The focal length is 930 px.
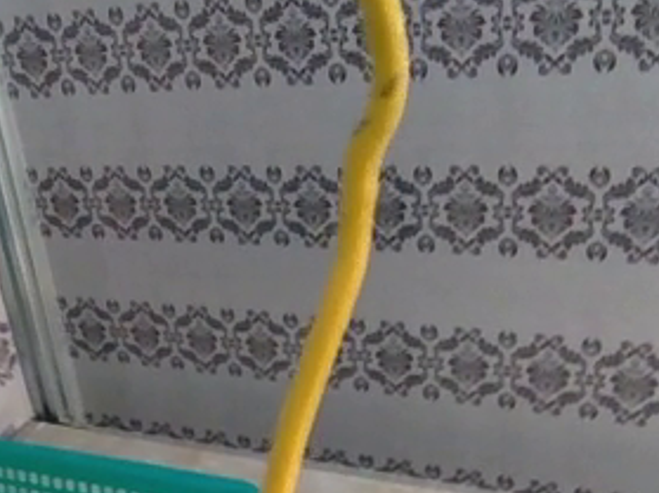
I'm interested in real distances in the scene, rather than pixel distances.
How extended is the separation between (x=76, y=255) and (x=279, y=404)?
0.771 ft

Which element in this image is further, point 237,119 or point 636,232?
point 237,119

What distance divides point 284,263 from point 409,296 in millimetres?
106

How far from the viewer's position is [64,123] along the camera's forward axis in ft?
2.624

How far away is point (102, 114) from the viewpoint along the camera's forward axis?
783mm

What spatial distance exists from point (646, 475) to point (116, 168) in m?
0.493

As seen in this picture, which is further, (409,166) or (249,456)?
(249,456)

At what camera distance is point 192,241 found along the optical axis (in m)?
0.808

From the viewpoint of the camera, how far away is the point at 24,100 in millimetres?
801

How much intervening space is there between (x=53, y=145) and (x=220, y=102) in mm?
173

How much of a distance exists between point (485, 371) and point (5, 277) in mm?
444

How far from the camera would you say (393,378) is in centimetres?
79.7

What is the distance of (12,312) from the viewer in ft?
2.861

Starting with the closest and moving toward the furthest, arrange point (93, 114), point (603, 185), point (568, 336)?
point (603, 185) → point (568, 336) → point (93, 114)

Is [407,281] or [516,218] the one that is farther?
[407,281]

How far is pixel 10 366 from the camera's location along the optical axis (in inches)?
34.63

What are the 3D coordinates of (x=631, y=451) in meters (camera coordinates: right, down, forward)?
(0.227, 0.159, 0.752)

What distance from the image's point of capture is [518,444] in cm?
78.1

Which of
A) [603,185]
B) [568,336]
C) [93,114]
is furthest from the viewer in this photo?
[93,114]

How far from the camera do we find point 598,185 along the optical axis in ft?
2.234

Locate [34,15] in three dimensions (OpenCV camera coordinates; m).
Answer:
(-0.246, -0.195, 0.765)

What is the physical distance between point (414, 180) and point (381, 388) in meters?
0.189

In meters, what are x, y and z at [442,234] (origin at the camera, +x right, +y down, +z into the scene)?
(0.082, -0.008, 0.733)
